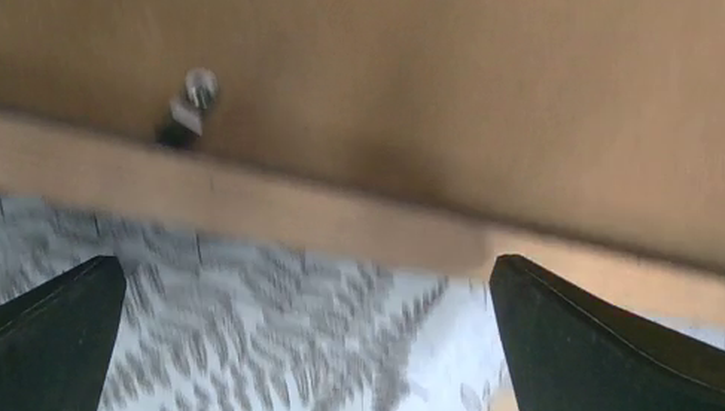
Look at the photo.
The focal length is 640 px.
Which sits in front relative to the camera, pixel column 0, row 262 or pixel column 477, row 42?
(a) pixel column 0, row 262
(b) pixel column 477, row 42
a

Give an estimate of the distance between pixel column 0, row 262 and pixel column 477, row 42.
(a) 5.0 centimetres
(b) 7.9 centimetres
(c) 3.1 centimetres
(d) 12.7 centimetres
d

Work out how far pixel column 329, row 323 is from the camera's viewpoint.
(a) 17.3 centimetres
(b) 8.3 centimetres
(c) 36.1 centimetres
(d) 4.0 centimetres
a

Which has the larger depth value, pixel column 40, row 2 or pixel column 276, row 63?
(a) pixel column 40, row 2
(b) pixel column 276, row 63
b

